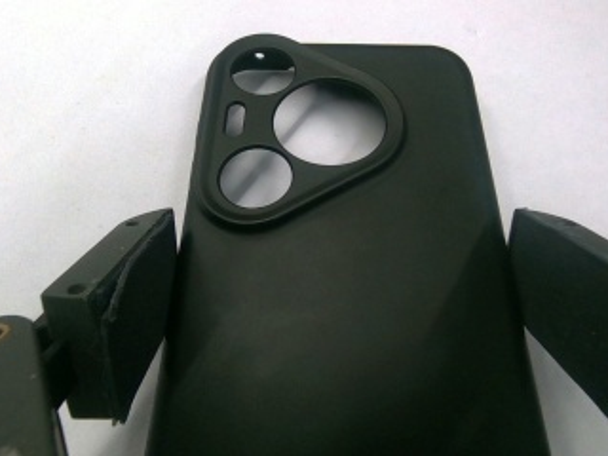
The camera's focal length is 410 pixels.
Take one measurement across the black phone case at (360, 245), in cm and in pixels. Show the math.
Real size: about 6.8 cm
Edge pixels: (180, 244), (503, 246)
Size in the image = sqrt((503 - 180)^2 + (246 - 244)^2) = 323 px
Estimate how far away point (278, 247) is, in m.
0.09
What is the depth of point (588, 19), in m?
0.14
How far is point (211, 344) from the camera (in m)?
0.08
